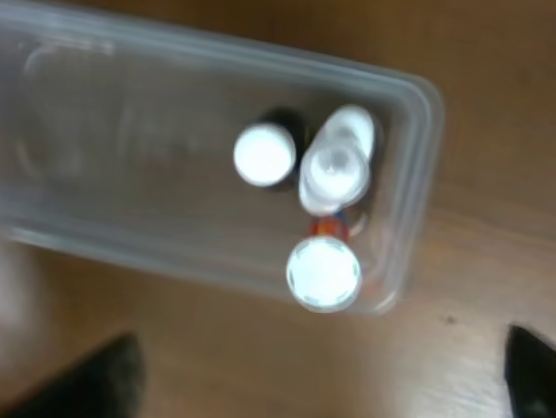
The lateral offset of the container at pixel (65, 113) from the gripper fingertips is 192 mm to the left.
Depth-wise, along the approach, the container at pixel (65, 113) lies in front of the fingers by 267 mm.
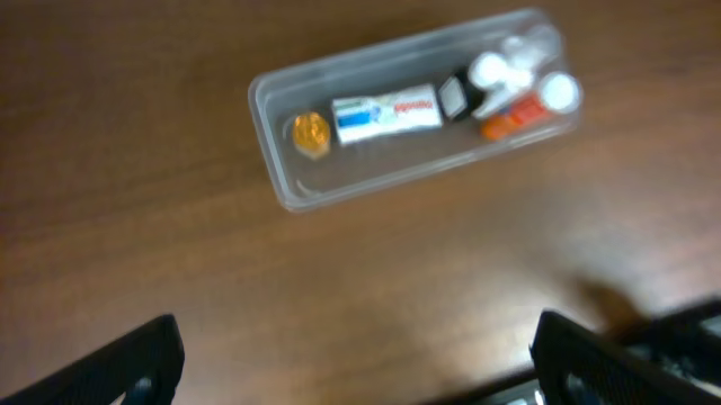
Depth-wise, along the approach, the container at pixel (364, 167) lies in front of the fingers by 354 mm.
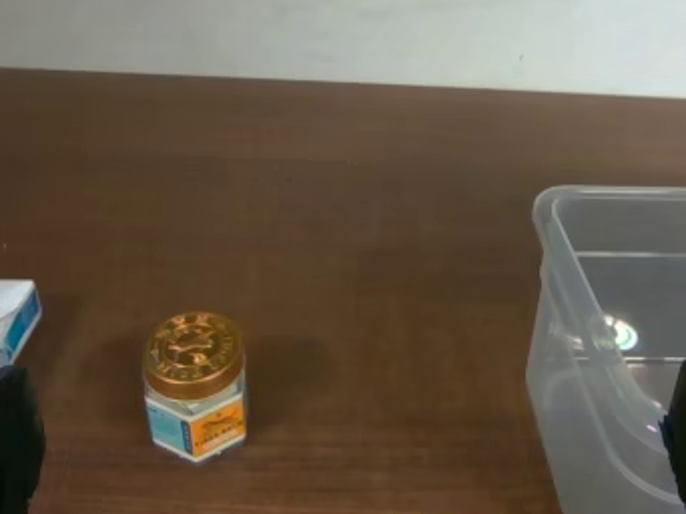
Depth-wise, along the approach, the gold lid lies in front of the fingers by 134 mm.
